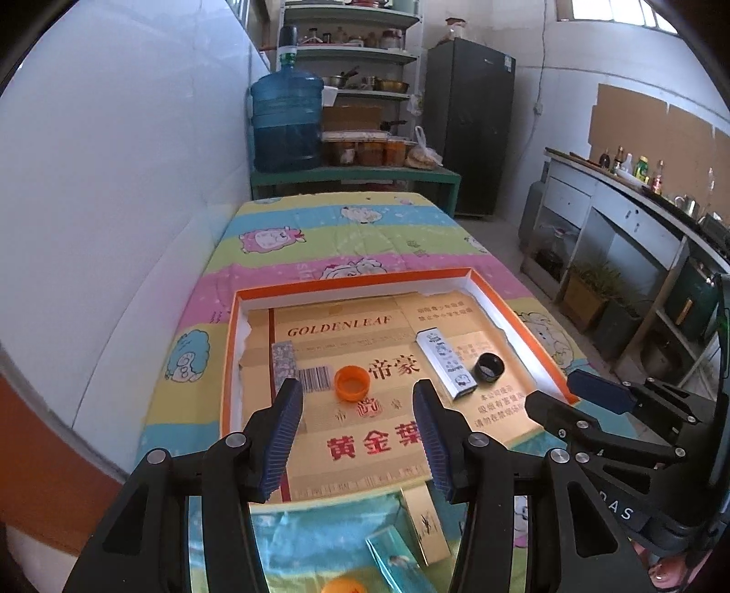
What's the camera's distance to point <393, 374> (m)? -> 0.253 meters
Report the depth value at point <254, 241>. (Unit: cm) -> 46.8 centimeters
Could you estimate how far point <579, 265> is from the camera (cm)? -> 108.0 centimeters
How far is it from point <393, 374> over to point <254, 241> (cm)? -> 35.7 centimeters
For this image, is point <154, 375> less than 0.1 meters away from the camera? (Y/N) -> N
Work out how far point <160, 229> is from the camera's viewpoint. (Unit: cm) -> 26.5 centimeters
